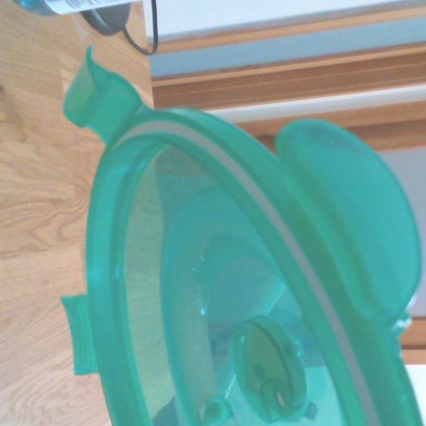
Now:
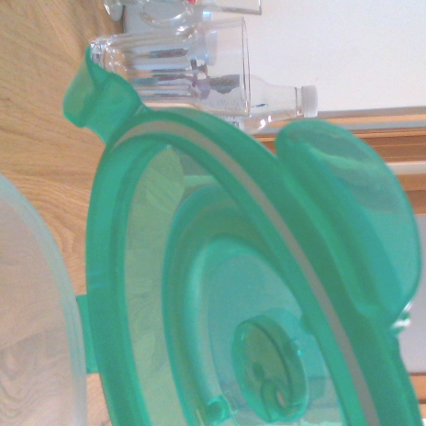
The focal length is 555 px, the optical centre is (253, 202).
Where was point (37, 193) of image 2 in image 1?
out of view
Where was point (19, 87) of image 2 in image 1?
out of view
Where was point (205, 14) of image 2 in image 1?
out of view
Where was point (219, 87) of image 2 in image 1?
out of view
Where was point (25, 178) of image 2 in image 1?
out of view
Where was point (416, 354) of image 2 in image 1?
out of view
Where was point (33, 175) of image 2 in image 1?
out of view
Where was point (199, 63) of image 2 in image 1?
out of view
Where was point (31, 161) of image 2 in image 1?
out of view
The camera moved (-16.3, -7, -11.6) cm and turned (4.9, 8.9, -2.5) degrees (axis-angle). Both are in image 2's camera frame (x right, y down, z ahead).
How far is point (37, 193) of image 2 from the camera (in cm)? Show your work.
Match in image 1: out of view, so can't triangulate
Estimated depth: about 37.9 cm
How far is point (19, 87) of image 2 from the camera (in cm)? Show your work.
Match in image 1: out of view, so can't triangulate
Estimated depth: about 36.2 cm
